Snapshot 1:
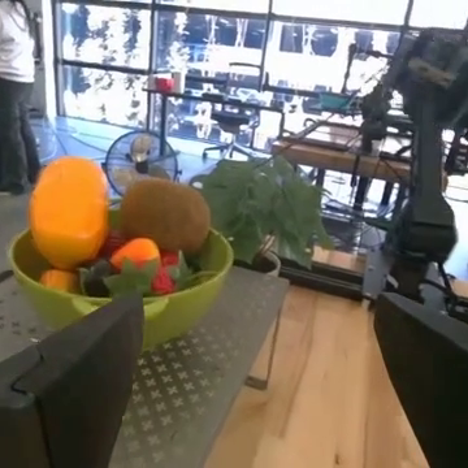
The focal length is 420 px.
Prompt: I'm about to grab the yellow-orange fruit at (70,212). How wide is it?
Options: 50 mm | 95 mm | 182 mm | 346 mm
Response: 50 mm

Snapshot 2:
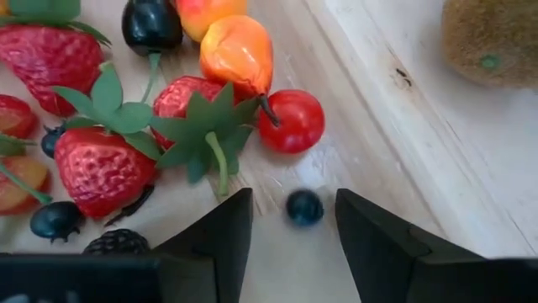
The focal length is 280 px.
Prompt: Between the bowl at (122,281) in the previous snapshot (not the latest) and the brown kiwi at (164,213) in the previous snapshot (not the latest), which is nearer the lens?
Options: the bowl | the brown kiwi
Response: the bowl

